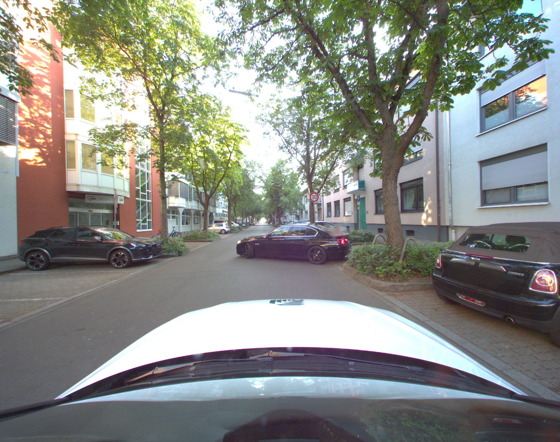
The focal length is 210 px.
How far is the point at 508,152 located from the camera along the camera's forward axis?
774 centimetres

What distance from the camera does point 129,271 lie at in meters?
7.11

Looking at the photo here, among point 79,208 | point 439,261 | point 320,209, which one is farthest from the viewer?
point 320,209

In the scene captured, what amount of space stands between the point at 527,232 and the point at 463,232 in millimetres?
828

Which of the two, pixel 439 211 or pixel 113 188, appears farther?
pixel 113 188

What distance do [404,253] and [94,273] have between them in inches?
369

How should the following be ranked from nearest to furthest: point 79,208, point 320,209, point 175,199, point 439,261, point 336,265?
1. point 439,261
2. point 336,265
3. point 79,208
4. point 175,199
5. point 320,209

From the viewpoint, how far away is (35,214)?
33.3ft

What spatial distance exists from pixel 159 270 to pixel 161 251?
2122mm

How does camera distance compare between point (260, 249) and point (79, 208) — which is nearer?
point (260, 249)

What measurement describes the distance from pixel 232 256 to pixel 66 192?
1071cm

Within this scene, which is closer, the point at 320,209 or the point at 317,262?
the point at 317,262

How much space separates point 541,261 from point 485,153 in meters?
8.53

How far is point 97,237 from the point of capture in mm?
7560

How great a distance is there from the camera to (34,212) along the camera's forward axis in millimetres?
10155

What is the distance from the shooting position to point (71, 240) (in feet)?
24.5

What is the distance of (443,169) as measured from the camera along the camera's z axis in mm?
10460

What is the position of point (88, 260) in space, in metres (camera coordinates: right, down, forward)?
(-7.05, 1.46, 7.57)

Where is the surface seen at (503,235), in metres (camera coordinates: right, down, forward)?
(3.13, 0.22, 2.99)

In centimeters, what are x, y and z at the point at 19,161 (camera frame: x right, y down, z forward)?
(-1032, -224, 818)

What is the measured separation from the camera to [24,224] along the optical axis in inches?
383

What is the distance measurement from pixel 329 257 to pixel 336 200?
64.5ft

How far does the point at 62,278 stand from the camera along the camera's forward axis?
630 cm
